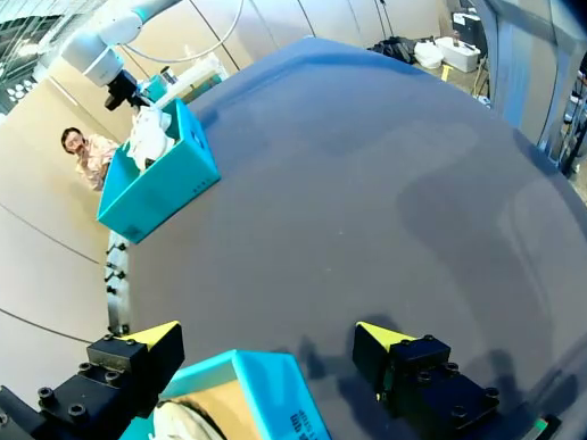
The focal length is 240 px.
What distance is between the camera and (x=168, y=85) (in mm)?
1502

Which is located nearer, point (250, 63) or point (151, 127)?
point (151, 127)

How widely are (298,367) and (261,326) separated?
86 mm

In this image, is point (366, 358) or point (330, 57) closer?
point (366, 358)

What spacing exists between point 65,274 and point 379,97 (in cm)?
218.4

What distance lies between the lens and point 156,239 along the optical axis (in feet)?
1.711

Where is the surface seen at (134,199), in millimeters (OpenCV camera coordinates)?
(-355, -52, 458)

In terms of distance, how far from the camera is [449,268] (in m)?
0.280

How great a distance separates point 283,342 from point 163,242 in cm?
37.5

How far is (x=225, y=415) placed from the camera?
0.261 meters

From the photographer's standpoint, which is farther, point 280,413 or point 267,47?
point 267,47

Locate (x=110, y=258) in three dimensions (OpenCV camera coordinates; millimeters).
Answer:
(-1760, 352, 1820)

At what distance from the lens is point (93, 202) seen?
1936 mm

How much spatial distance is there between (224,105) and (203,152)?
0.351m

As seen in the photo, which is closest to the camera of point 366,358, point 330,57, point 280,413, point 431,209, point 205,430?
point 366,358

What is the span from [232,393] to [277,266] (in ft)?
0.705

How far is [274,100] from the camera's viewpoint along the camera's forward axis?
0.652 metres

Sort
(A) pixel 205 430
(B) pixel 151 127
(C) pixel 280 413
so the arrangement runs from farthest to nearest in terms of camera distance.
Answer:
(B) pixel 151 127
(A) pixel 205 430
(C) pixel 280 413

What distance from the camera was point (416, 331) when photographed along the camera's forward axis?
25.6 cm

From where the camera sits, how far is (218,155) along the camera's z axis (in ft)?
1.964

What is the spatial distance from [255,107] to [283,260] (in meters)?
0.512

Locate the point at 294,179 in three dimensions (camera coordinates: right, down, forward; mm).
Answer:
(2, -79, 459)

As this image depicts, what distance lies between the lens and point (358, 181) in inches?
15.94
